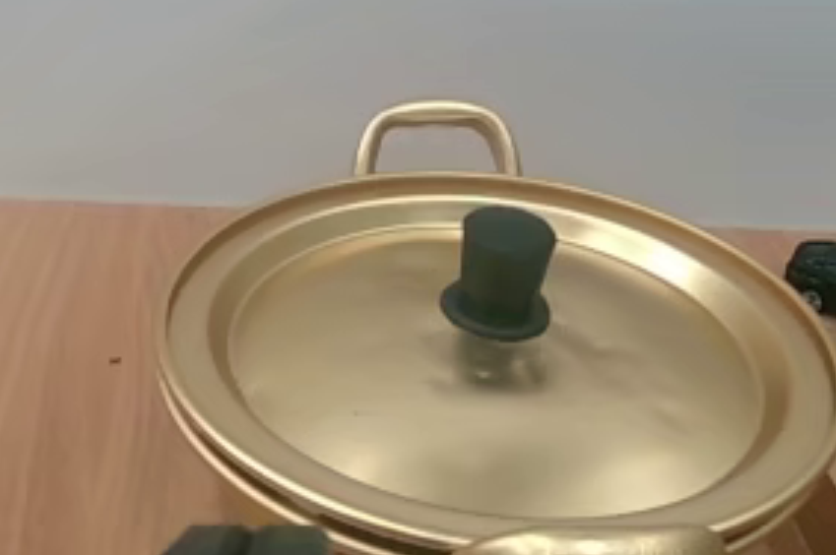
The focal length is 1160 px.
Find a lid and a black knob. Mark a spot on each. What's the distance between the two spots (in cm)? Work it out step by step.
Lid: pixel (589, 370), depth ~ 27.5 cm
Black knob: pixel (497, 302), depth ~ 28.0 cm
Gap across the image ~ 2.7 cm
Depth gap = 28.0 - 27.5 = 0.5 cm
Distance = sqrt(gap across the image**2 + depth gap**2) = sqrt(2.7**2 + 0.5**2) = 2.7 cm
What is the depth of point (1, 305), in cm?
41.6
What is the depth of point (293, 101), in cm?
47.6
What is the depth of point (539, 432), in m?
0.256
